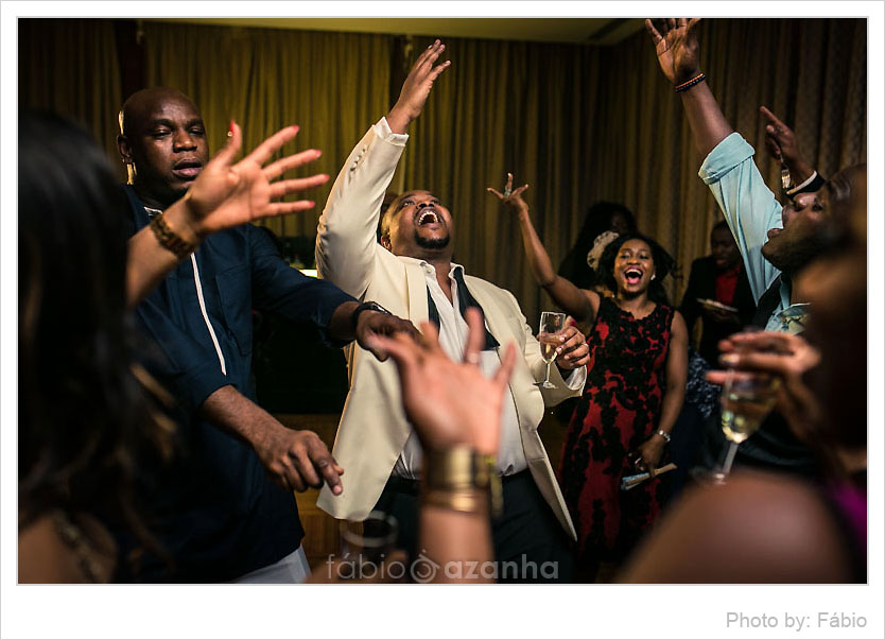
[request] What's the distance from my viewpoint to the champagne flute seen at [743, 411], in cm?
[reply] 186.9 cm or so.
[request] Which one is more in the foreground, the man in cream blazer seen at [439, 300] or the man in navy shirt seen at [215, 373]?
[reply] That would be the man in navy shirt.
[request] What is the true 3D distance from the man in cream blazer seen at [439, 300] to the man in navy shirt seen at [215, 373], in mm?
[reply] It's about 763 mm.
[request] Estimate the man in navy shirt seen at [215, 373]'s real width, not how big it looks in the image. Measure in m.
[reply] Approximately 0.470 m.
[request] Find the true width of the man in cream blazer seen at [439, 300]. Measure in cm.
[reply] My estimate is 50.8 cm.
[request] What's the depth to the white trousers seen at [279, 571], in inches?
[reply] 87.9 in, roughly.
